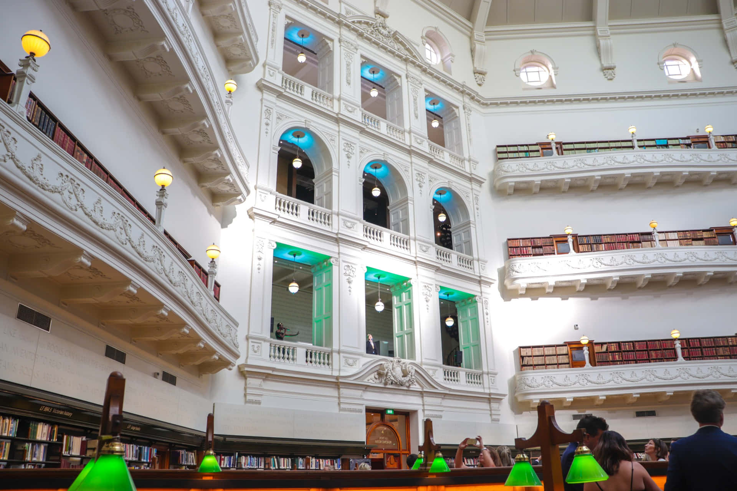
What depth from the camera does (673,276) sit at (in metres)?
19.8

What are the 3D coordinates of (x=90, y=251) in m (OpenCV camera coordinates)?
(-3.08, 0.07, 6.27)

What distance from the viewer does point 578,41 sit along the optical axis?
78.6 feet

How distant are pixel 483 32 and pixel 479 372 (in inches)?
546

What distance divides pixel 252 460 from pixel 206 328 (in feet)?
13.3

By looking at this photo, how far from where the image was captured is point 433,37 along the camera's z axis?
22.5 metres

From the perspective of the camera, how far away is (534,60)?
23984 millimetres

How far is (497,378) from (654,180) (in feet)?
32.5

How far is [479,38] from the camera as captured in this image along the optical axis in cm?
2316

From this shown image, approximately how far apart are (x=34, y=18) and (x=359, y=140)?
37.6 feet

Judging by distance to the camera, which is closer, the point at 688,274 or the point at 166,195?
the point at 166,195

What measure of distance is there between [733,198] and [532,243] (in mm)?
8356

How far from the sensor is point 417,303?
1717 cm

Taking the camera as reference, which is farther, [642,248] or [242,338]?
[642,248]

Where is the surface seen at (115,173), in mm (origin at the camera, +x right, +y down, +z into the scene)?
(-3881, -1111, 8703)

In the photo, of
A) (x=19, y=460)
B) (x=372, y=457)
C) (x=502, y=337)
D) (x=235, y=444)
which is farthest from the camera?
(x=502, y=337)

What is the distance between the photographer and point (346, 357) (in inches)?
581

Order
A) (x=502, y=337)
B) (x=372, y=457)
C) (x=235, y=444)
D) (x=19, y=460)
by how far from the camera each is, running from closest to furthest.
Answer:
1. (x=19, y=460)
2. (x=235, y=444)
3. (x=372, y=457)
4. (x=502, y=337)

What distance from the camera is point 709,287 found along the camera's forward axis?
67.3 feet

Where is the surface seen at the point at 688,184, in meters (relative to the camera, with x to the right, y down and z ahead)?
(12.30, -2.36, 21.81)

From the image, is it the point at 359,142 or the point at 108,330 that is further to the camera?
the point at 359,142

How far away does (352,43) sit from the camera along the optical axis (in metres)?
18.6

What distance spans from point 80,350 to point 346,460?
8.33 meters
